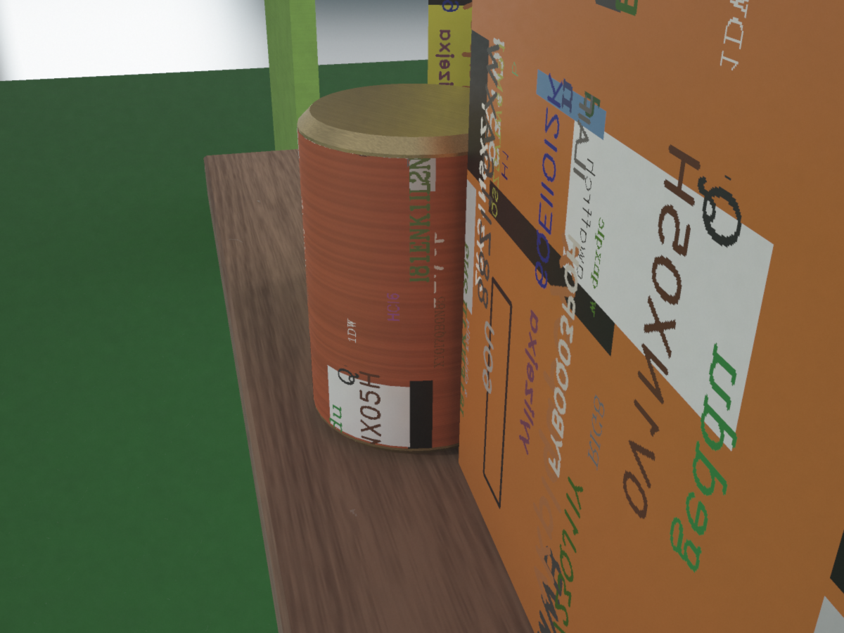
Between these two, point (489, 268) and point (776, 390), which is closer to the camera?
point (776, 390)

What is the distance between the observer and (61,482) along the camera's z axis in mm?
1541

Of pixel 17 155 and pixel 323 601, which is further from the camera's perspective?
pixel 17 155

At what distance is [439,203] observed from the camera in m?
0.26

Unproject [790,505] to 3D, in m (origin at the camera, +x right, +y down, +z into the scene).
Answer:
(0.048, 0.025, 0.116)

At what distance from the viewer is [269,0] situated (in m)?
2.43

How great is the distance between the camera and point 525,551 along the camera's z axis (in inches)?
9.18

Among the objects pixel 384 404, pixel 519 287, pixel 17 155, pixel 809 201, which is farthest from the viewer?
pixel 17 155

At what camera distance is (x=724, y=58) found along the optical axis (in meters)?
0.12

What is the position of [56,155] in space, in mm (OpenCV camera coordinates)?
(-1311, -577, 3190)

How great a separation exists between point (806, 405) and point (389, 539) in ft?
0.57

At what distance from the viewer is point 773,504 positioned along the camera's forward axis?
0.12 meters

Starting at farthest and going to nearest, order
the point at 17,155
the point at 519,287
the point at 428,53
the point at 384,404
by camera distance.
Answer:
the point at 17,155
the point at 428,53
the point at 384,404
the point at 519,287

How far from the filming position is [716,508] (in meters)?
0.13

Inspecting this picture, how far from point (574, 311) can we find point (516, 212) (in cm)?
3.9

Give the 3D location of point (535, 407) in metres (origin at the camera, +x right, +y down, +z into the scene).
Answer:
(0.027, 0.022, 0.213)

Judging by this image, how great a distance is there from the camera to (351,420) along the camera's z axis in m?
0.30

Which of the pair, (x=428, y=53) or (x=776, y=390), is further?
(x=428, y=53)

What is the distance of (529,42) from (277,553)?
0.16m

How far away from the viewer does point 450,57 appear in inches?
13.90

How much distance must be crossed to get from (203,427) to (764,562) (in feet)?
5.39

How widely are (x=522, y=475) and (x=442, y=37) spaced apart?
0.19m

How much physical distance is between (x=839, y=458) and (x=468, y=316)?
0.542ft
